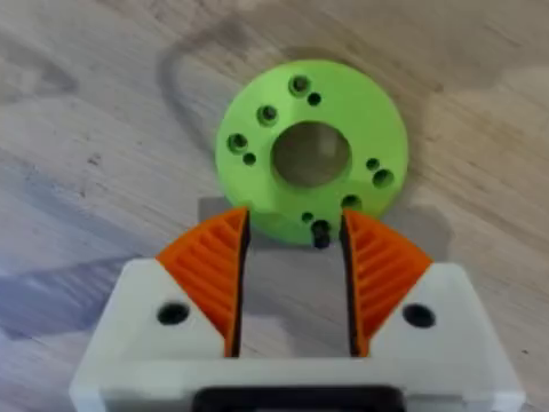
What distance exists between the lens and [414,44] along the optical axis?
0.620 feet

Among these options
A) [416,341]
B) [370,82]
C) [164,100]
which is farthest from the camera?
[164,100]

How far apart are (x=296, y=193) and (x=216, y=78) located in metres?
0.068

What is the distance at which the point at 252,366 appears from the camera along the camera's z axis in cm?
11.1

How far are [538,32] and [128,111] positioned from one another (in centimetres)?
19.5

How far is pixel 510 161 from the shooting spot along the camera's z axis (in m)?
0.205

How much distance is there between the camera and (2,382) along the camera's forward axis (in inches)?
11.10

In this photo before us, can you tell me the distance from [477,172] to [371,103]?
0.071 metres

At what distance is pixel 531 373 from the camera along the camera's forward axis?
250mm

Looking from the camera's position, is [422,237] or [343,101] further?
[422,237]

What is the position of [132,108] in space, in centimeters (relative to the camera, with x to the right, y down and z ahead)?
(-7.1, -4.9, 20.8)

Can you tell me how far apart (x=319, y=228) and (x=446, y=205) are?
0.220 ft

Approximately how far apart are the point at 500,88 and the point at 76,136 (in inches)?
8.25

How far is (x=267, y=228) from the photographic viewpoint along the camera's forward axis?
21.5 cm

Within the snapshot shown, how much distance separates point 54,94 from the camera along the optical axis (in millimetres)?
209

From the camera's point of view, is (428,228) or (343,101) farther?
(428,228)

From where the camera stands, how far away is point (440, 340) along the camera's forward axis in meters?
0.127

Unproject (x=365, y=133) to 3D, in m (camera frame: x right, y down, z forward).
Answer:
(0.041, -0.033, 0.188)

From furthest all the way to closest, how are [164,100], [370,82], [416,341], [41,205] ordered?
[41,205] → [164,100] → [370,82] → [416,341]

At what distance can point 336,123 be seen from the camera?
0.186m

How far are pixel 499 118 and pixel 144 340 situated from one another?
0.183 metres

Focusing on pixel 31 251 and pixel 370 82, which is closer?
pixel 370 82

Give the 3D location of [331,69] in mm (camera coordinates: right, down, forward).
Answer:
(24, -59, 179)
